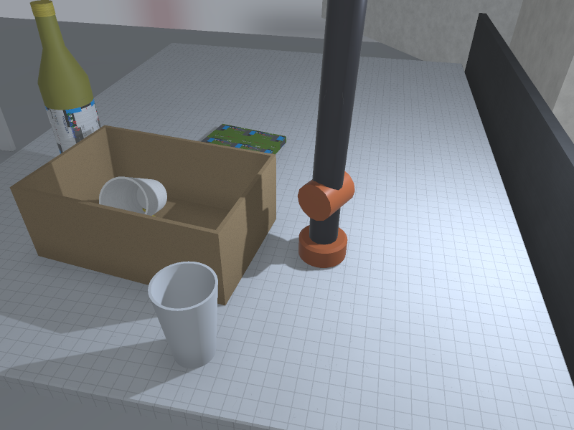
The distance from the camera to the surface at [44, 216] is 60.6 centimetres.
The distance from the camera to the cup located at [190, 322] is 45.8 centimetres.
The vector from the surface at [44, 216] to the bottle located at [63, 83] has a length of 22.7 centimetres.
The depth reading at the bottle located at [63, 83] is 70.2 centimetres.
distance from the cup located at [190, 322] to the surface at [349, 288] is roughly 24.5 centimetres
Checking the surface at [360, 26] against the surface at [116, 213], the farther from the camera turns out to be the surface at [116, 213].
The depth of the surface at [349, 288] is 62.0 centimetres.
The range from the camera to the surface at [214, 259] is 54.7 centimetres.
